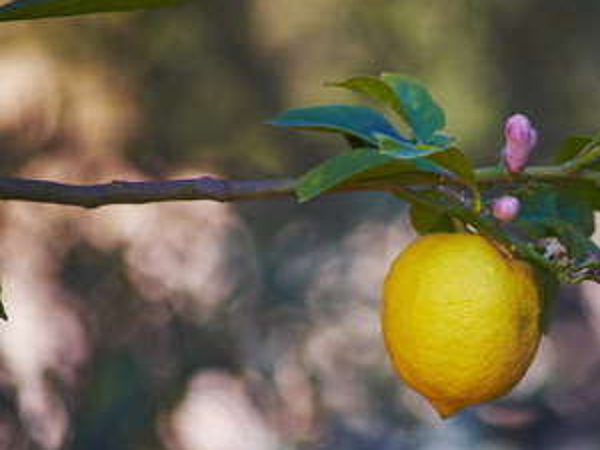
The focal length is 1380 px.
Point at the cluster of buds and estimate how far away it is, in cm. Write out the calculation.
Pixel: (519, 143)
Edges: (513, 173), (523, 115)
Apparent size = √((523 - 513)² + (173 - 115)²) = 59 px
Real size ≈ 2.3 cm
Depth = focal length · real size / apparent size = 1380 · 2.3 / 59 = 53.8 cm
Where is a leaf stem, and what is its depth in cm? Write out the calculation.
Pixel: (481, 227)
Edges: (397, 191), (561, 269)
Apparent size = √((561 - 397)² + (269 - 191)²) = 182 px
Real size ≈ 7.5 cm
Depth = focal length · real size / apparent size = 1380 · 7.5 / 182 = 56.9 cm
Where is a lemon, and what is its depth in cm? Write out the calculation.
Pixel: (461, 319)
Edges: (447, 235), (471, 405)
Apparent size = √((471 - 447)² + (405 - 235)²) = 172 px
Real size ≈ 7.3 cm
Depth = focal length · real size / apparent size = 1380 · 7.3 / 172 = 58.6 cm
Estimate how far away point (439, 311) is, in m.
0.585
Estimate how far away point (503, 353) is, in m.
0.591
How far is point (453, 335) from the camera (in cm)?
58.9
